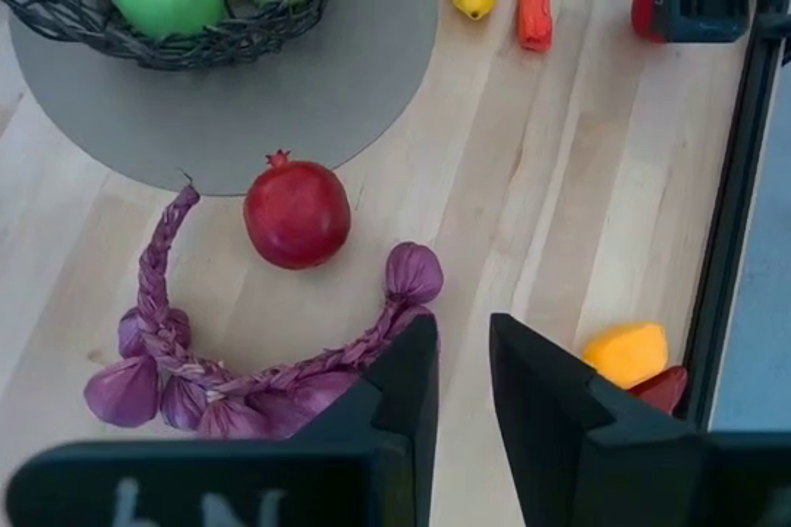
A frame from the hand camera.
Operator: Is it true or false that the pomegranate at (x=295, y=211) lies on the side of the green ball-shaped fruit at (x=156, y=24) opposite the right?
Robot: False.
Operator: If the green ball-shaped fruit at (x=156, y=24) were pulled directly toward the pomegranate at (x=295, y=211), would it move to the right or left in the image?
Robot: Right.
